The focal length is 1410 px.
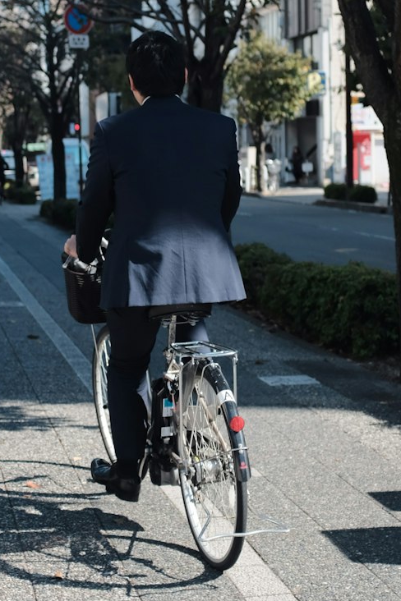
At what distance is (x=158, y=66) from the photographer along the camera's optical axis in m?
5.13

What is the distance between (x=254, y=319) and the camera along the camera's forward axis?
1203cm

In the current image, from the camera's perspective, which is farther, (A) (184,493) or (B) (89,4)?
(B) (89,4)

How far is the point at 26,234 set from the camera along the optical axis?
2618cm

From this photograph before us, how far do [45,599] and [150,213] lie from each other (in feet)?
4.50

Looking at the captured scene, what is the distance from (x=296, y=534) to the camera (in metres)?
5.49

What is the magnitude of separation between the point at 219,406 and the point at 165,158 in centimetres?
93

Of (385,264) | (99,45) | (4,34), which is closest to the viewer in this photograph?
(385,264)

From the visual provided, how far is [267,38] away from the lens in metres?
58.3

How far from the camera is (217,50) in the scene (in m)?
17.4

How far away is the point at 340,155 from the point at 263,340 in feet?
156

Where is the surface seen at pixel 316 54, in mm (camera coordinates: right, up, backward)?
(5108, 10813, -61459)

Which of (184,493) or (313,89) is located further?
(313,89)

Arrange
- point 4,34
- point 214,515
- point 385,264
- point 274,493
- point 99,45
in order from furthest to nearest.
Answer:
point 4,34 → point 99,45 → point 385,264 → point 274,493 → point 214,515

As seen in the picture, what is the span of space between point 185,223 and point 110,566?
1268 mm

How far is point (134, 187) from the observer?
500 cm

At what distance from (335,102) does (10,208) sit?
2166 cm

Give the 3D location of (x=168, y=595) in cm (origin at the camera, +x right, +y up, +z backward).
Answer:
(-11, -100, -479)

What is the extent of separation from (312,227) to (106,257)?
24295 millimetres

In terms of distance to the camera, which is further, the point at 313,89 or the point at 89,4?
the point at 313,89

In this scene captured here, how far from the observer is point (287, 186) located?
200 feet

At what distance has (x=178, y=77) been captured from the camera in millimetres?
5204

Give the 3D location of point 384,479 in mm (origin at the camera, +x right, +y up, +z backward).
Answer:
(832, -809, -6365)
